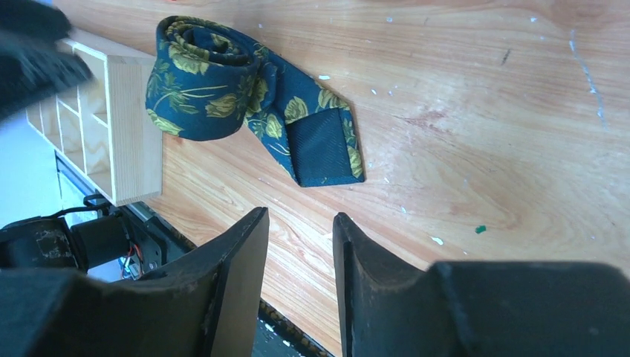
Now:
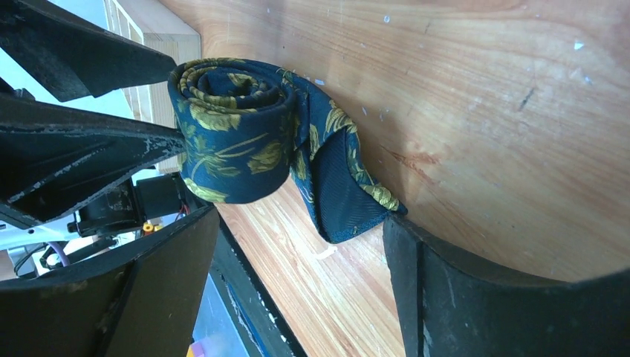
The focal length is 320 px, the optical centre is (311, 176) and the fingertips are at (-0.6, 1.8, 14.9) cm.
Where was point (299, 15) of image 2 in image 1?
[299, 26]
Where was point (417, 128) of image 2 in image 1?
[425, 94]
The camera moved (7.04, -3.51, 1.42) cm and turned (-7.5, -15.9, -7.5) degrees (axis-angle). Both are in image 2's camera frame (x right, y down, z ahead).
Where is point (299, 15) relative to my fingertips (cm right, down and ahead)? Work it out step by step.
Same point in image 1: (299, 26)
Lens distortion: small
Corrected for the turn = (299, 26) rotated by (7.5, 15.9, 7.5) degrees = (417, -30)
Parallax in x = 417 - 299 = 118 px
Pixels from centre = 417 - 311 = 106 px
Depth = (focal length * move right - pixels from centre * move ahead) / parallax = (320 * 7.04 - 106 * 1.42) / 118 = (2252.8 - 150.52) / 118 = 2102.28 / 118 = 17.8 cm
Right of the camera = (x - centre x) * depth / focal length = (299 - 311) * 17.8 / 320 = -0.7 cm
Down from the camera = (y - centre y) * depth / focal length = (15 - 176) * 17.8 / 320 = -9.0 cm
From the fingertips = (right, down, depth) - fingertips = (-0.7, -9.0, 17.8) - (-0.6, 1.8, 14.9) = (-0.1, -10.8, 2.9) cm
Would the fingertips close on that exact spot? no
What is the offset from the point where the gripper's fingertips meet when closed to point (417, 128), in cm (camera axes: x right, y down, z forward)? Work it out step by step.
Same point in image 1: (425, 94)
Lens distortion: small
Corrected for the turn = (425, 94) rotated by (7.5, 15.9, 7.5) degrees = (564, 55)
Parallax in x = 564 - 417 = 147 px
Pixels from centre = 564 - 311 = 253 px
Depth = (focal length * move right - pixels from centre * move ahead) / parallax = (320 * 7.04 - 253 * 1.42) / 147 = (2252.8 - 359.26) / 147 = 1893.54 / 147 = 12.9 cm
Right of the camera = (x - centre x) * depth / focal length = (417 - 311) * 12.9 / 320 = 4.3 cm
Down from the camera = (y - centre y) * depth / focal length = (128 - 176) * 12.9 / 320 = -1.9 cm
From the fingertips = (right, down, depth) - fingertips = (4.3, -1.9, 12.9) - (-0.6, 1.8, 14.9) = (4.9, -3.7, -2.0) cm
Would the fingertips close on that exact spot? no
